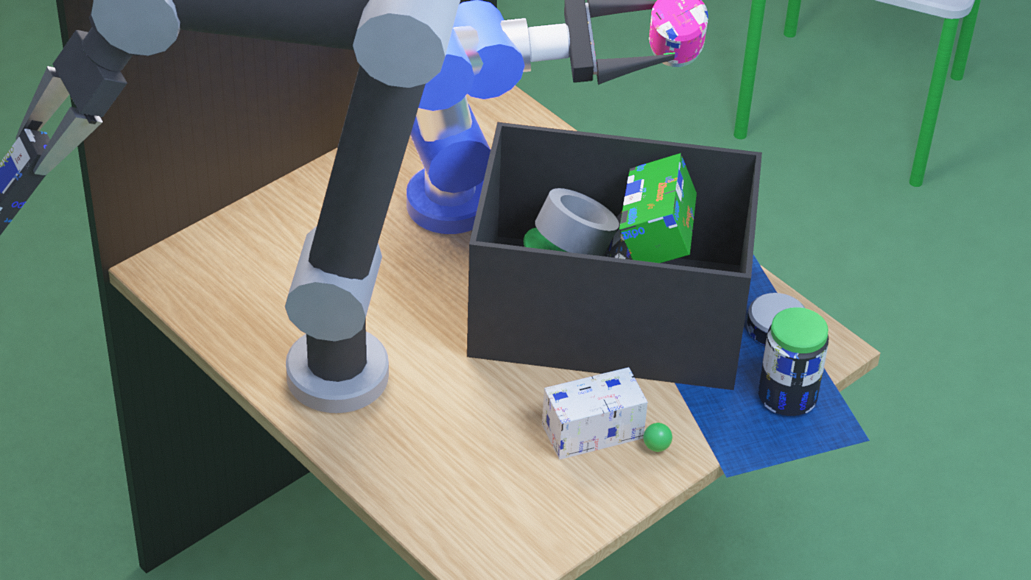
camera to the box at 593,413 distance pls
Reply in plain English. The camera is 2.84 m from the box at 593,413.
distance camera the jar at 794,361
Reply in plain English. Roughly 2.86 m from the viewpoint.
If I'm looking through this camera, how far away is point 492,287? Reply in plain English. 2.90 m.
